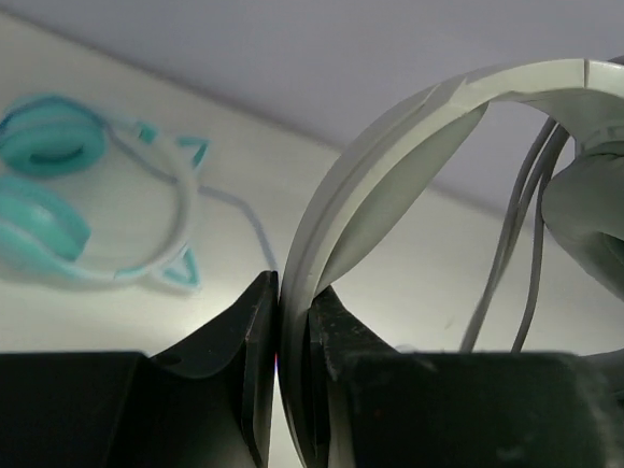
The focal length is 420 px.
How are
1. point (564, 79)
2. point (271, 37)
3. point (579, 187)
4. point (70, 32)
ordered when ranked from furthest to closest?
point (70, 32) → point (271, 37) → point (579, 187) → point (564, 79)

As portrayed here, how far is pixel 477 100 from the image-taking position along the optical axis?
0.363 ft

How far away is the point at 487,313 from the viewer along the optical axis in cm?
56.8

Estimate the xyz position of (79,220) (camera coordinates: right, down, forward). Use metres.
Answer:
(-0.198, -0.012, 0.354)

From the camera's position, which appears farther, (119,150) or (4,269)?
(119,150)

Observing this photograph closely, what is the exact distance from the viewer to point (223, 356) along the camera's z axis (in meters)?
0.077

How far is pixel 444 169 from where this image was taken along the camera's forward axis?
582 millimetres

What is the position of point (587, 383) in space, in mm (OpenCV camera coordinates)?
(22, 12, 33)

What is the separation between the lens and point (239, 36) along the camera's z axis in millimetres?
432

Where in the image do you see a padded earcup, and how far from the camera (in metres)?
(609,218), 0.136 metres

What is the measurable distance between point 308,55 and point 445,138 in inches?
14.36

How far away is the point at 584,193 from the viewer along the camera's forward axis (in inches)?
5.56

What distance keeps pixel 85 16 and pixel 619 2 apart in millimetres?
502

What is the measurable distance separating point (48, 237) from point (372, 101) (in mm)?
356

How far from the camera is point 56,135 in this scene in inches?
14.04

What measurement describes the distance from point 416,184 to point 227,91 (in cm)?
43.4

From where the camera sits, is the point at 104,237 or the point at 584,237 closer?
the point at 584,237

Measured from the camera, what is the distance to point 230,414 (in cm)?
6.2
